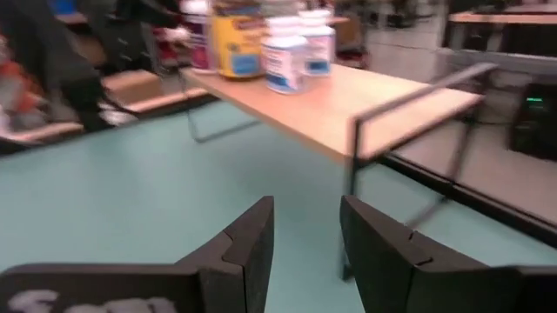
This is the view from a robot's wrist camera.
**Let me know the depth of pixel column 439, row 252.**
It's 6.2 centimetres away.

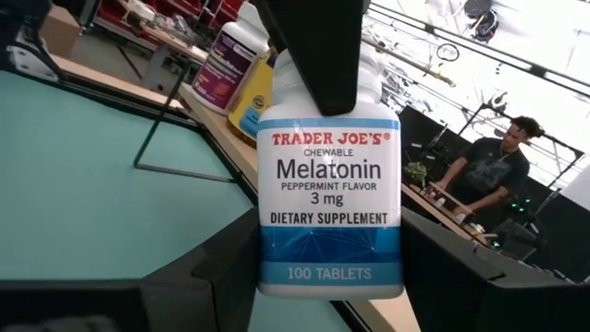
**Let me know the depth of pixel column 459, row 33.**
It's 386.9 centimetres away.

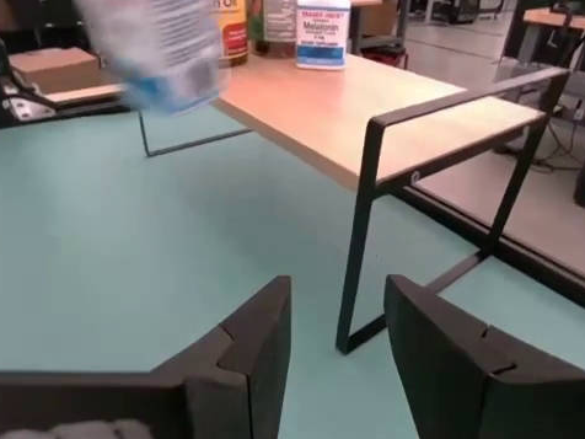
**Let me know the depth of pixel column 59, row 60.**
It's 279.5 centimetres away.

